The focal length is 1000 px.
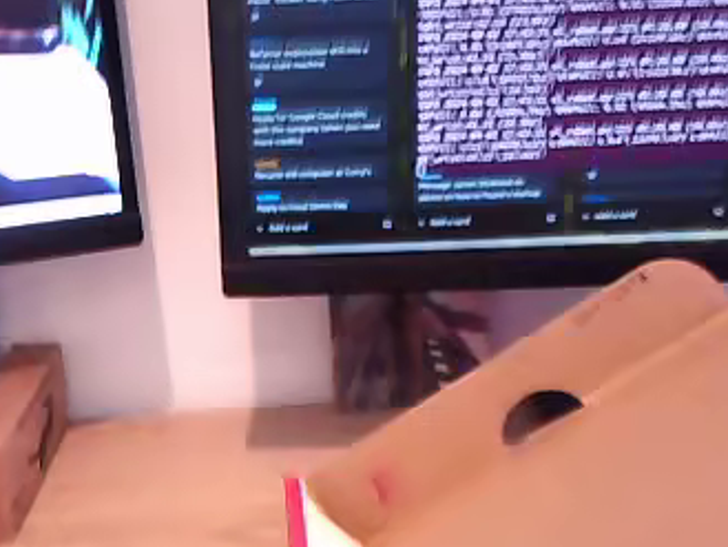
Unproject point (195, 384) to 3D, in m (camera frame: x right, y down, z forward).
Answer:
(-0.106, 0.069, 0.622)

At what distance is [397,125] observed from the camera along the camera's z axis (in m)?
0.485

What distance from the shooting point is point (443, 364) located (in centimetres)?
62.4

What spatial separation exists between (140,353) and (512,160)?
0.855ft

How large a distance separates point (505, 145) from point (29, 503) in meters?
0.302

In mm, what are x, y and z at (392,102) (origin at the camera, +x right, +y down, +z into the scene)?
(13, -79, 483)

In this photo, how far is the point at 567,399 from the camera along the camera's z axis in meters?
0.455

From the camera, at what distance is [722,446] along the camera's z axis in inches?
14.31

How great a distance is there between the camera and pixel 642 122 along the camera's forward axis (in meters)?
0.491

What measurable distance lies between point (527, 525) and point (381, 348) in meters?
0.239

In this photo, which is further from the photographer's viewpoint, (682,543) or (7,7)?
(7,7)

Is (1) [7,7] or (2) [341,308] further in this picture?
(2) [341,308]

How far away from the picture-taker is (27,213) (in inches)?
20.02

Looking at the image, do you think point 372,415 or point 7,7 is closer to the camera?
point 7,7

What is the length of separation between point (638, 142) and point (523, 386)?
0.435 ft

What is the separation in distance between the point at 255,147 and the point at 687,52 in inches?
8.00

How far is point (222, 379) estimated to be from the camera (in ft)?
2.045

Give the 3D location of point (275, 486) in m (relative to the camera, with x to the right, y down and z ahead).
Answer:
(-0.047, 0.114, 0.528)

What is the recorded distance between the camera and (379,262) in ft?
1.633

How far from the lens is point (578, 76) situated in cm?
48.6

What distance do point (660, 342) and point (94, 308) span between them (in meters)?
0.328

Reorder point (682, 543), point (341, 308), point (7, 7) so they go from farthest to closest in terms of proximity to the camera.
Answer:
point (341, 308), point (7, 7), point (682, 543)

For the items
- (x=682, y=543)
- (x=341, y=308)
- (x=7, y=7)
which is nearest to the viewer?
(x=682, y=543)
